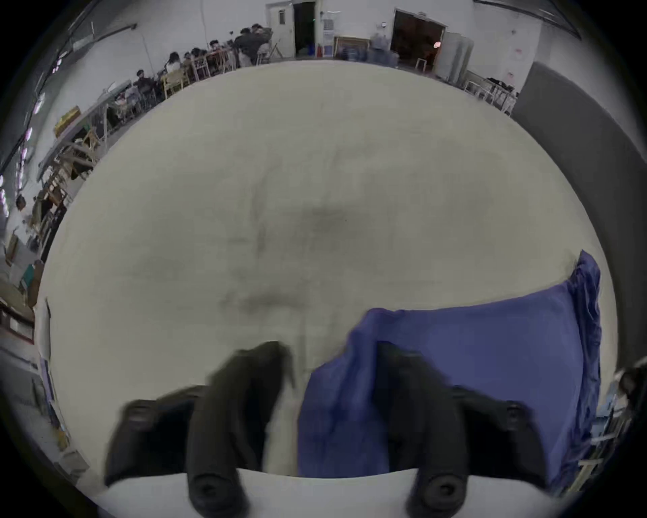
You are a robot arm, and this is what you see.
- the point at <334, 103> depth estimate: 24 centimeters
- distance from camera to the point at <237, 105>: 25 centimeters
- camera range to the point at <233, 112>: 24 centimeters
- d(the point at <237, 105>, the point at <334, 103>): 17 centimeters
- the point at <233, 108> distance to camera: 25 centimeters
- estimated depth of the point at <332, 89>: 24 centimeters
